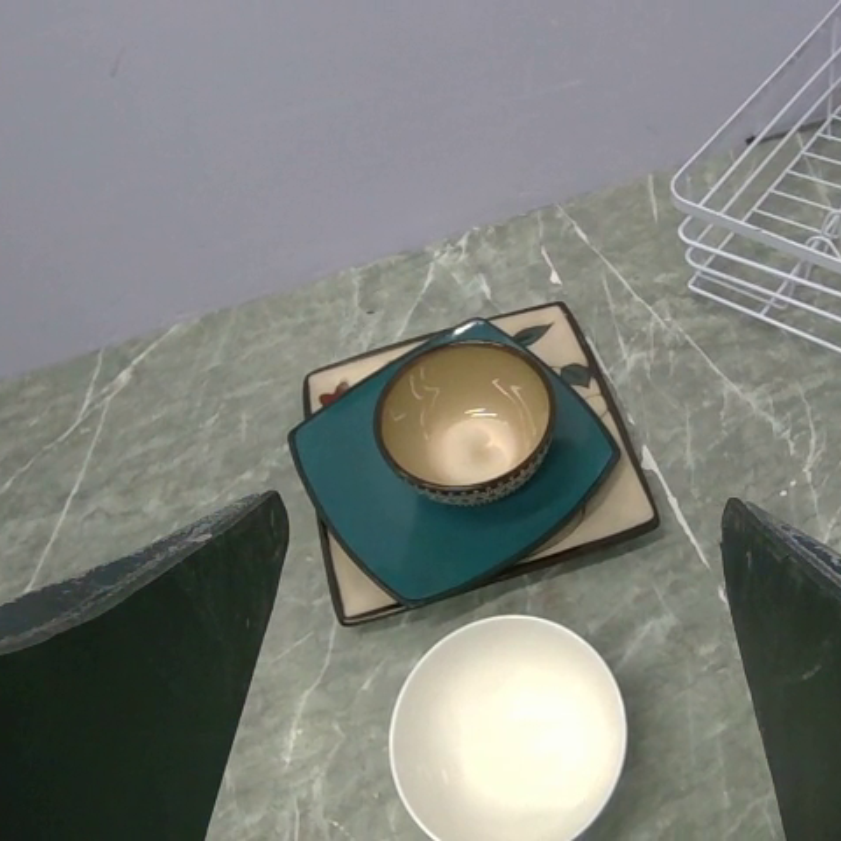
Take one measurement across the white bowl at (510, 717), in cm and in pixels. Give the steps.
True size ~ 11.7 cm
Opposite edges: (391, 727), (626, 727)
Size in the image = 626 - 391 = 235 px
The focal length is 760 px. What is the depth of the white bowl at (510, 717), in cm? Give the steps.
Distance from the camera = focal length * true size / size in the image = 760 * 11.7 / 235 = 37.8 cm
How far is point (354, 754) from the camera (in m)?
0.435
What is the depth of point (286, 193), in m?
0.601
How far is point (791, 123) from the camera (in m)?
0.705
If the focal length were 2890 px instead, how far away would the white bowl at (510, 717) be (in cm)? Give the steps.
Distance from the camera = focal length * true size / size in the image = 2890 * 11.7 / 235 = 143.9 cm
